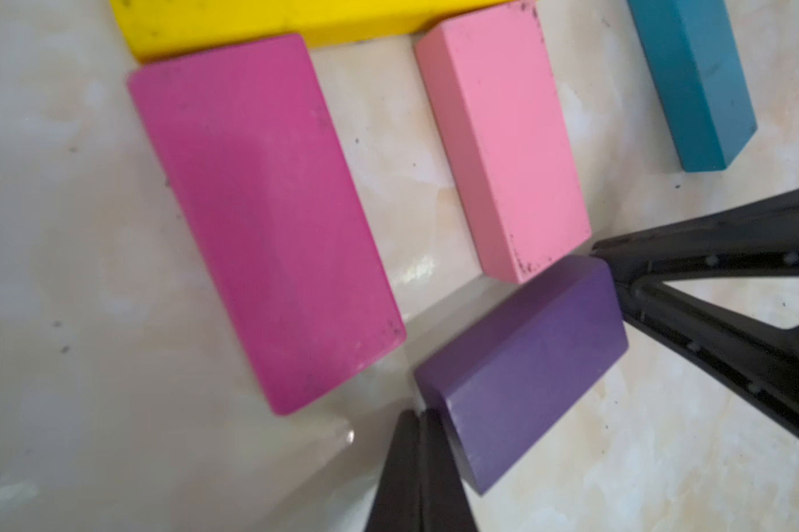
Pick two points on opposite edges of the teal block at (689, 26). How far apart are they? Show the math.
True size ≈ 3.1 cm
Edge pixels: (639, 40), (728, 16)
Size in the image = sqrt((728 - 639)^2 + (40 - 16)^2) = 92 px
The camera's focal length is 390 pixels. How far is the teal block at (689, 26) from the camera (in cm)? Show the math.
Distance from the camera = focal length * true size / size in the image = 390 * 3.1 / 92 = 13.1 cm
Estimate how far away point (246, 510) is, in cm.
7.9
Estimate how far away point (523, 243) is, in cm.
9.3
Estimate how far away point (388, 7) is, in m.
0.074
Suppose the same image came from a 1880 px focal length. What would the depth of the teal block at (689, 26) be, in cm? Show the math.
Distance from the camera = focal length * true size / size in the image = 1880 * 3.1 / 92 = 63.3 cm
